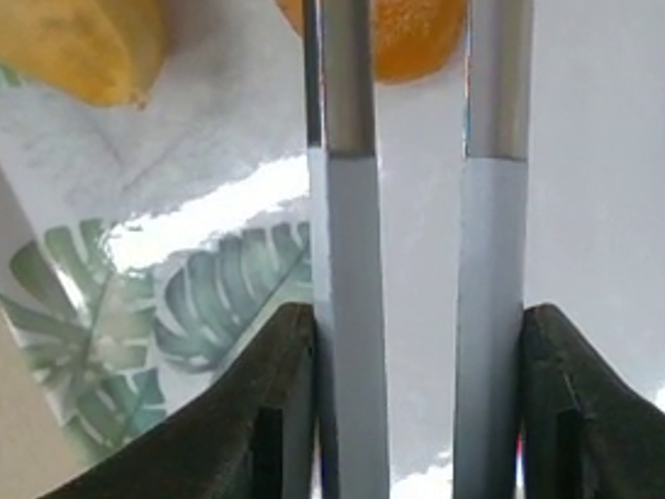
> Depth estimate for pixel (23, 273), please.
31.3 cm.
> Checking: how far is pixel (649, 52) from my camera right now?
25.5 cm.
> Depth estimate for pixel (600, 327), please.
27.2 cm.
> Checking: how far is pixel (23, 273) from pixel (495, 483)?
21.4 cm.
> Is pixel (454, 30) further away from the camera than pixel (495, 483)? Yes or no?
Yes.
